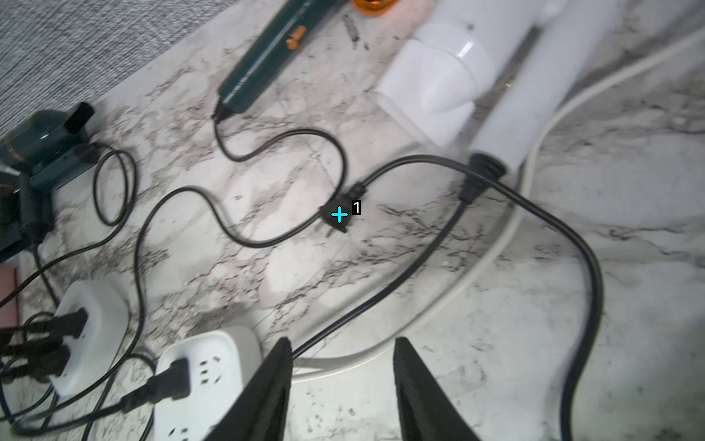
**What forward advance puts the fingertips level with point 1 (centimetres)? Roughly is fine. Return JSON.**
{"estimate_cm": 12}

